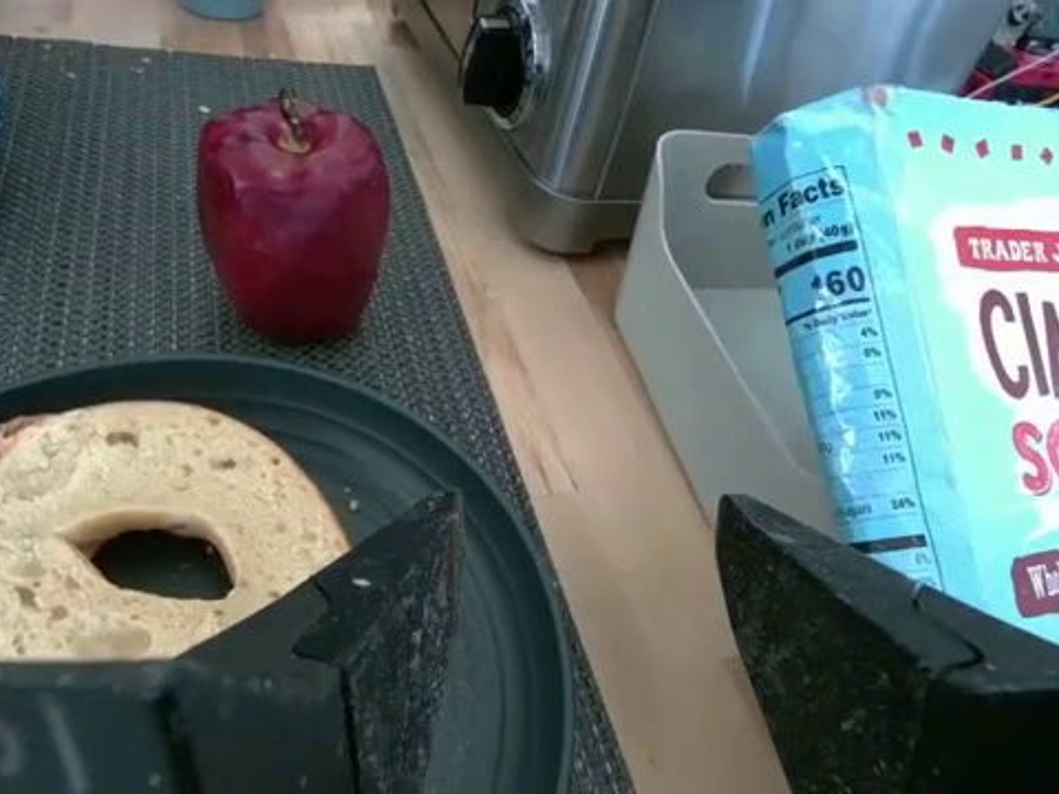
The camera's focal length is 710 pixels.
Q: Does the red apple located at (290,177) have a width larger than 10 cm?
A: No.
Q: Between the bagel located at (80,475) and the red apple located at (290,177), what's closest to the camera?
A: The bagel.
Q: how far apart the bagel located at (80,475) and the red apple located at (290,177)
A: 104 mm.
